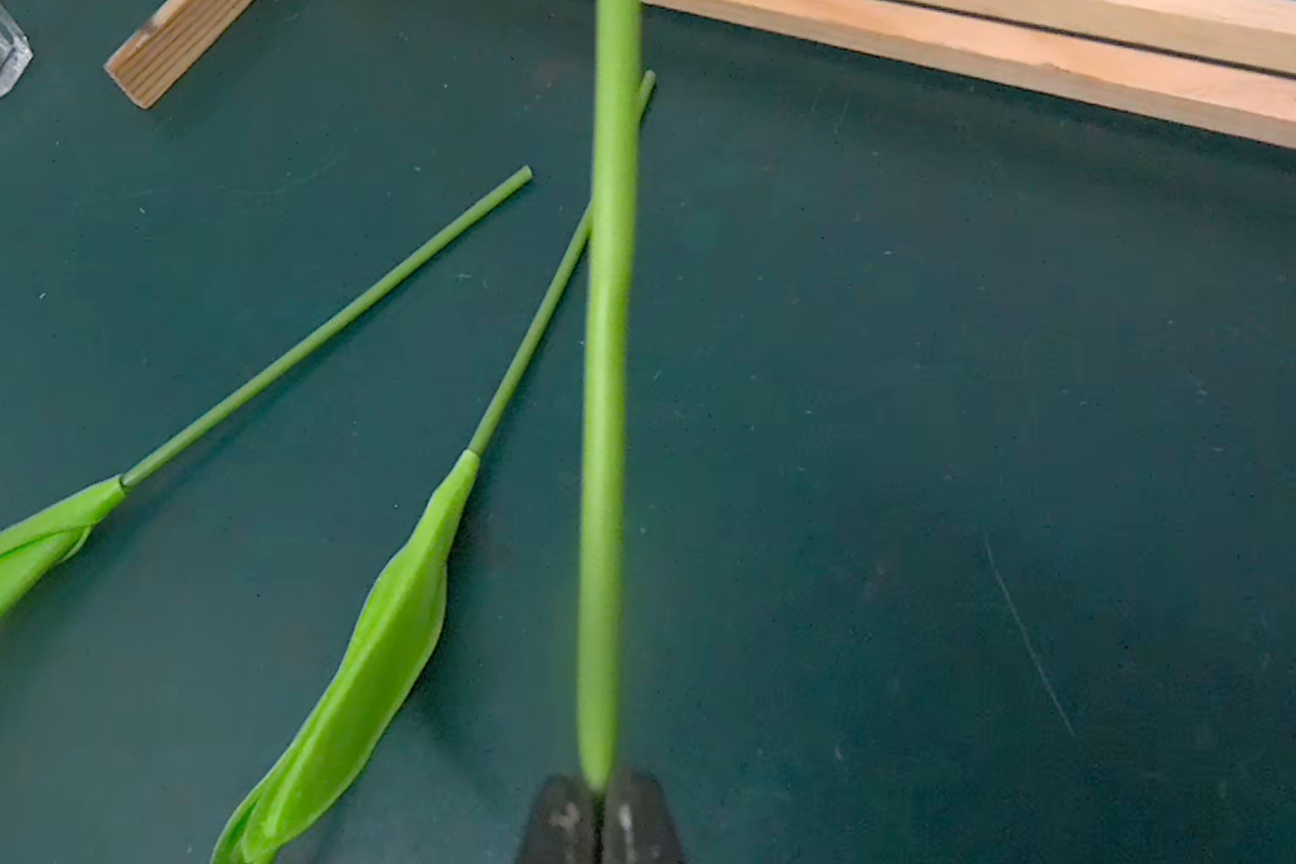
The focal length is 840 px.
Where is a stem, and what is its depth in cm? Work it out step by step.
Location: (523, 177)
Edge pixels: (122, 487), (531, 172)
Size in pixels = sqrt((531 - 122)^2 + (487 - 172)^2) = 516 px
True size ≈ 18.3 cm
Depth = focal length * true size / size in pixels = 840 * 18.3 / 516 = 29.8 cm
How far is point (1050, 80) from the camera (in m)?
0.282
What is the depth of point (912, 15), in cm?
29.7
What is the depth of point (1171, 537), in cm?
21.1
